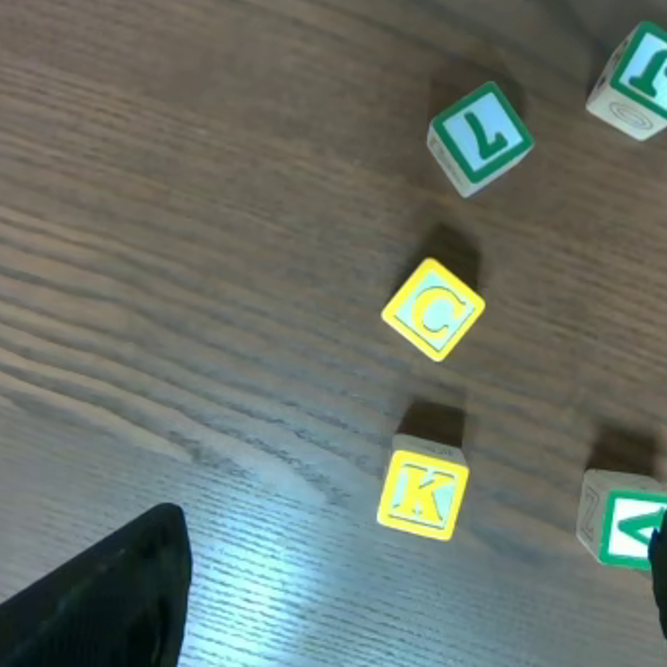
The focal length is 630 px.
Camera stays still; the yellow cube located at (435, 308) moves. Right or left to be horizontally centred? left
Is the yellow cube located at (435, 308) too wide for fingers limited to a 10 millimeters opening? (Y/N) Y
